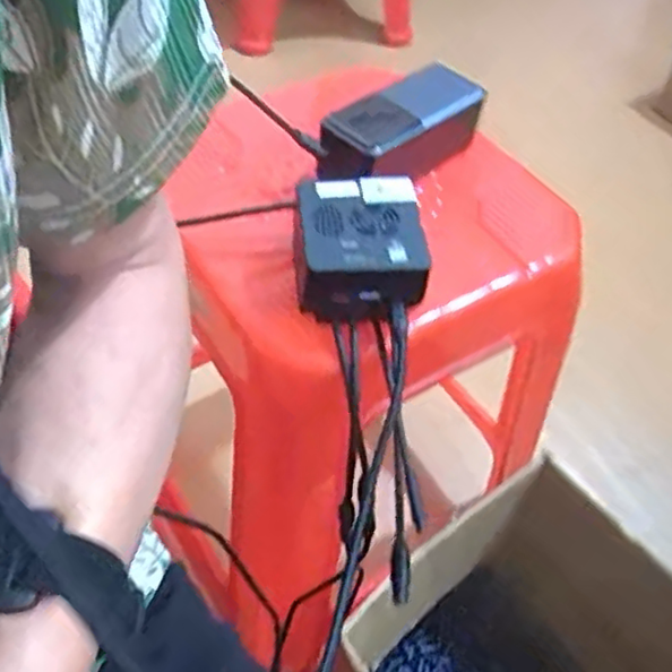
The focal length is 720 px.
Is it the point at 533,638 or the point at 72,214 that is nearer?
the point at 72,214

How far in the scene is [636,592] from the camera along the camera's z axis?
0.637 metres

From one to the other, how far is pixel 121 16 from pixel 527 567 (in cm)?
63.4

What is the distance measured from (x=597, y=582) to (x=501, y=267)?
1.109 feet

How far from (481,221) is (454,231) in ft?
0.068

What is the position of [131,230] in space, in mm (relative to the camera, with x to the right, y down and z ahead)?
(-81, -42, 285)

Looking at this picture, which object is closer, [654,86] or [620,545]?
[620,545]

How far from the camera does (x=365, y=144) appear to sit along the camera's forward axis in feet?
1.561

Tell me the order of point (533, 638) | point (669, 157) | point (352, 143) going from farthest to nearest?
point (669, 157) > point (533, 638) > point (352, 143)

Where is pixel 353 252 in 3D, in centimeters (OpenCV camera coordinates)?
(1.0, -4.7, 41.0)

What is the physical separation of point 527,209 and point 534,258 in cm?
4.9

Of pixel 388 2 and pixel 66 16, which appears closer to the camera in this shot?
pixel 66 16

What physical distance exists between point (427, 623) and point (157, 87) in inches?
26.09

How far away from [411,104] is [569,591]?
18.46 inches

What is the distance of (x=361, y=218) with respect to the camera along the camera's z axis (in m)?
0.429

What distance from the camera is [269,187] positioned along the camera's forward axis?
0.510 m

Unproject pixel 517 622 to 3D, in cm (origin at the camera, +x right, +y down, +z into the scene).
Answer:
(17.9, 28.3, 71.0)

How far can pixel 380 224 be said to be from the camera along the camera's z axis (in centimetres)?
42.8

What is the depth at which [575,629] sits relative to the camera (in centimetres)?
67.8

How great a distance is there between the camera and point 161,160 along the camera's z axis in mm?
251

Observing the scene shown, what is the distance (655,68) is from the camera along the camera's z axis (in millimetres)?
1562

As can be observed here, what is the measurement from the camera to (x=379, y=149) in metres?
0.472

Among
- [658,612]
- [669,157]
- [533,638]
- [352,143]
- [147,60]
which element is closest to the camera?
[147,60]
